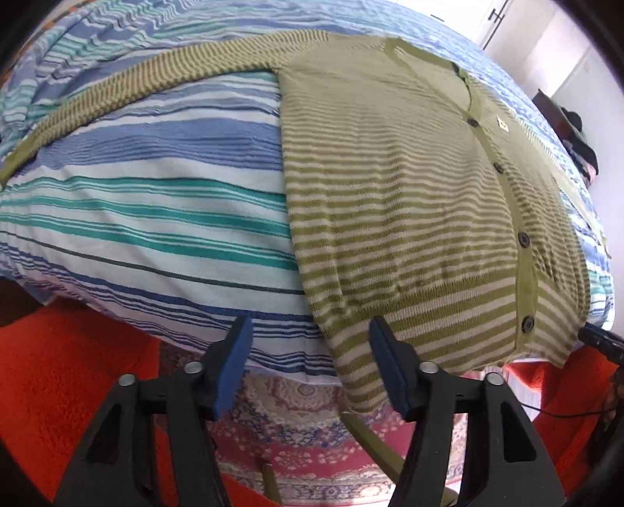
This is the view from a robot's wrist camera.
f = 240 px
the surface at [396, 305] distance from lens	0.129 metres.
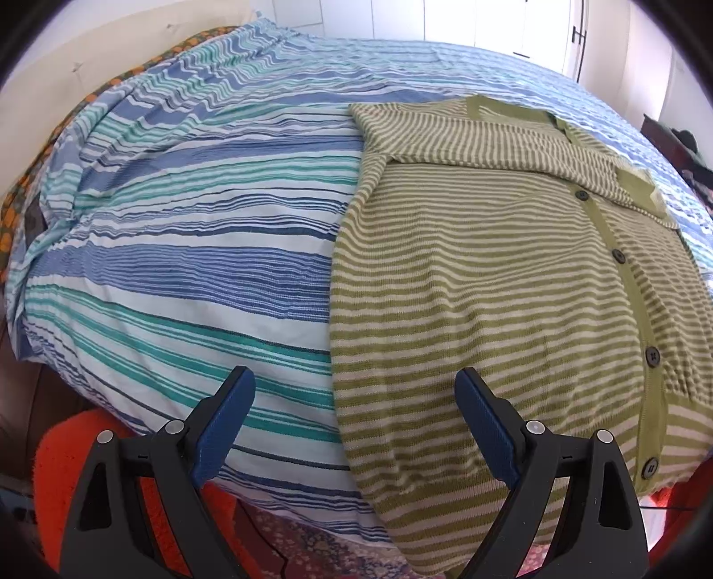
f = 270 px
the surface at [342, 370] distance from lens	0.123 metres.
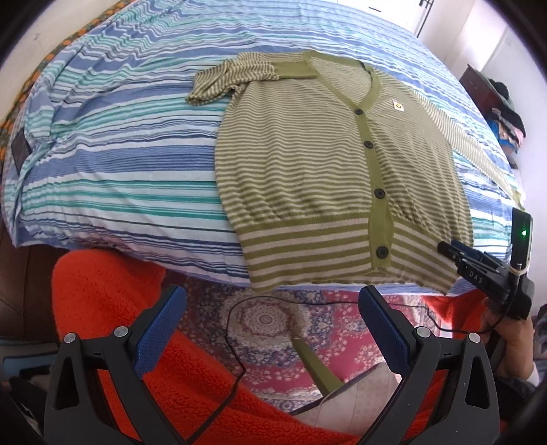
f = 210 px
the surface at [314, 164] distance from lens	0.257 metres.
